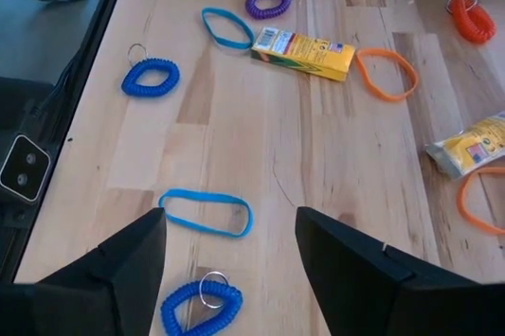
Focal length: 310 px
Distance from the claw tips to the purple coil seen at 260,13 is estimated at 0.302 meters.
To bring the tool in line with the blue coil seen at 137,90, nudge it left.
The left/right displacement of the yellow packet seen at 461,152 relative to the tool tip is 0.186 meters right.
